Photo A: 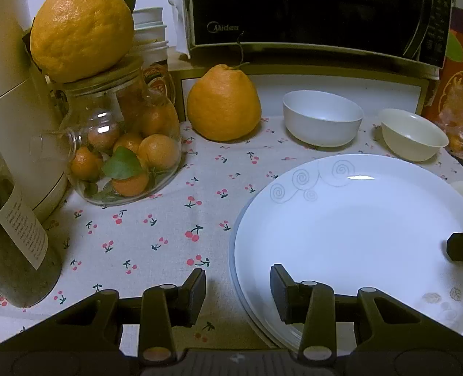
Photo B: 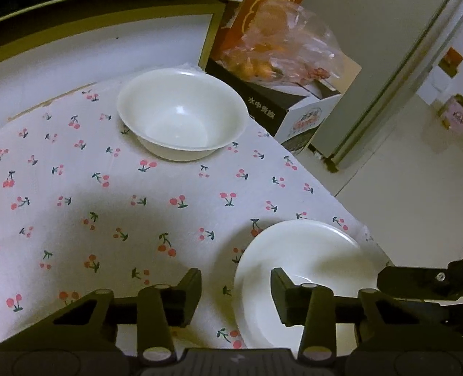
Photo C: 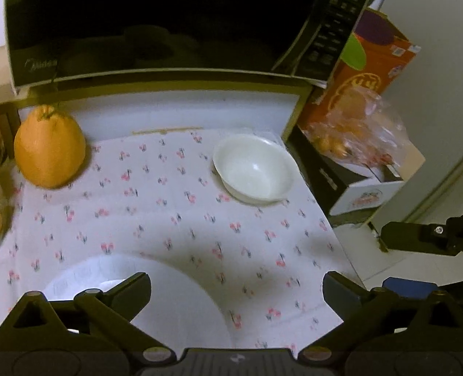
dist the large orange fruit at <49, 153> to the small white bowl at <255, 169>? 10.5 inches
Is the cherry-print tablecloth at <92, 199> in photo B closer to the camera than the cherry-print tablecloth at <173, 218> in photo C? Yes
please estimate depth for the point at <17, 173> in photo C 10.7 inches
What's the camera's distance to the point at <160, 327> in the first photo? 2.7 inches
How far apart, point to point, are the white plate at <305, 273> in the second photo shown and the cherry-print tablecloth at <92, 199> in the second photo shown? 6.8 inches
